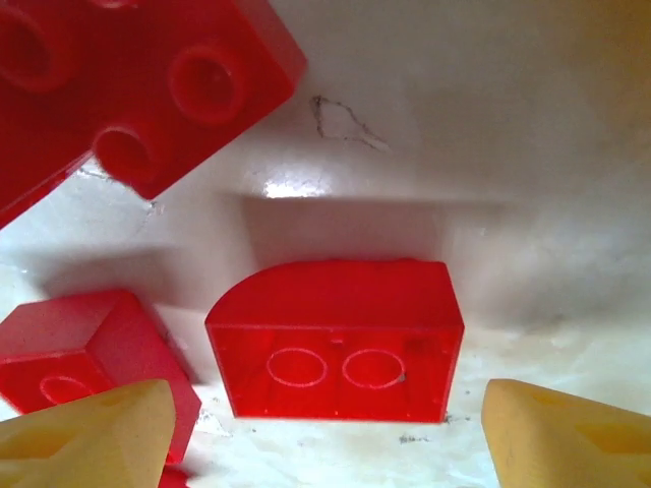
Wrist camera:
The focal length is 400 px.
Q1. Measure the width of the red rounded brick near 336,346 from the image. (Unit: centimetres) A rough figure will do. Spell it out.
A1. Five centimetres.

Q2. Tell me the distance from the viewpoint to the red rounded brick near 336,346. (Unit: centimetres) A rough figure will do. Spell it out.
A2. Eight centimetres.

Q3. What's the depth to the red studded brick near 141,71? (Unit: centimetres) A rough figure will do. Spell it out.
A3. Five centimetres.

